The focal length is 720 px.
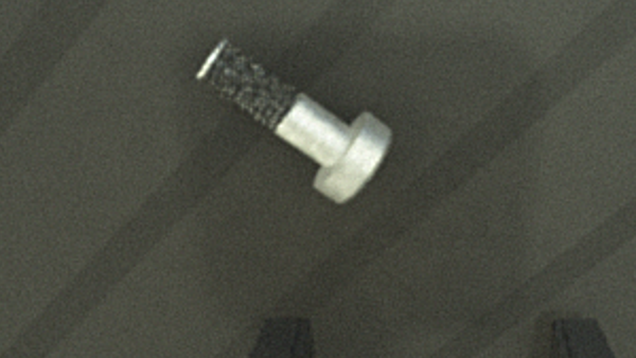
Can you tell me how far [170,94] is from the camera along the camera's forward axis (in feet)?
0.32

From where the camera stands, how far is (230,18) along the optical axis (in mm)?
92

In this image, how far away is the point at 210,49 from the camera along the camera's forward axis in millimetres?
94

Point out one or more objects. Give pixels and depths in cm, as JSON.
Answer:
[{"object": "bolt", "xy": [304, 123], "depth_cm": 8.7}]

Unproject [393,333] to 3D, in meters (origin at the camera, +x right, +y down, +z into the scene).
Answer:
(0.012, 0.024, 0.110)

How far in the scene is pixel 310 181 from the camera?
10.0 centimetres

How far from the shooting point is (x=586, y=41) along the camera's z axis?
8.6 cm

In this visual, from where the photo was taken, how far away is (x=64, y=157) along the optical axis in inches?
4.07

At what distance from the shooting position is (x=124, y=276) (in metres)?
0.11

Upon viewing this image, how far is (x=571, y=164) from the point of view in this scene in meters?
0.09
